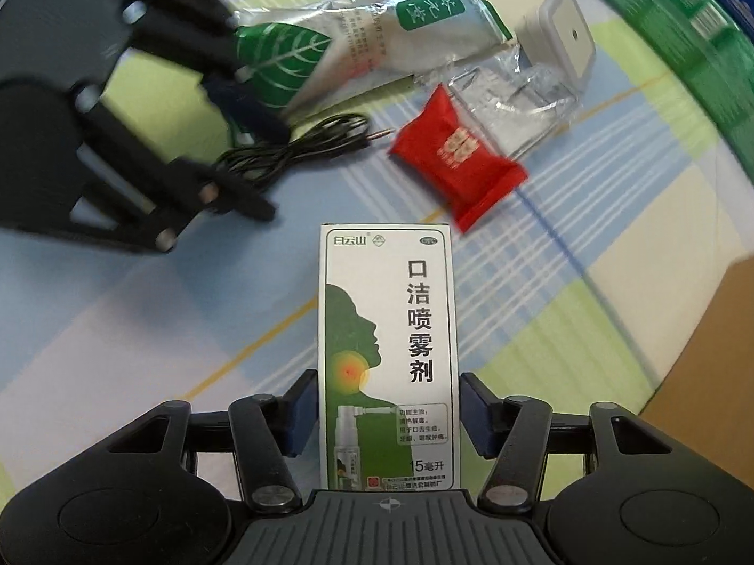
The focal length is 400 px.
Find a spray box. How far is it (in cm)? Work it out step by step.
Position in the image: (388, 343)
Endpoints: (318, 358), (457, 355)
Span in the image = √((457 - 318)² + (358 - 355)²) = 139 px
Physical span ≈ 4.6 cm
Distance from the camera = focal length × physical span / span in the image = 400 × 4.6 / 139 = 13.2 cm
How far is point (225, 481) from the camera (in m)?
0.148
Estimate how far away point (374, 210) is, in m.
0.191
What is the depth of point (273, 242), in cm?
18.0
